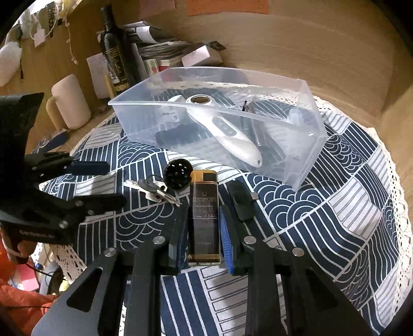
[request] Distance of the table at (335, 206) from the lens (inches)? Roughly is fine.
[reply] approx. 5 inches
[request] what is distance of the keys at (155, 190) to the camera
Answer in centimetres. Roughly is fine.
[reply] approx. 16 centimetres
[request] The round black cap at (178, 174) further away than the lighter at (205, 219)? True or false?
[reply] true
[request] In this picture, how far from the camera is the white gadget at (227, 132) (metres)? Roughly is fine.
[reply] approx. 0.14 metres
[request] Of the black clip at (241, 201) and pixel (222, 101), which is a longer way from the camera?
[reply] pixel (222, 101)
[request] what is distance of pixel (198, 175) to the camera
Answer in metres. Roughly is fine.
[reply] approx. 0.13 metres
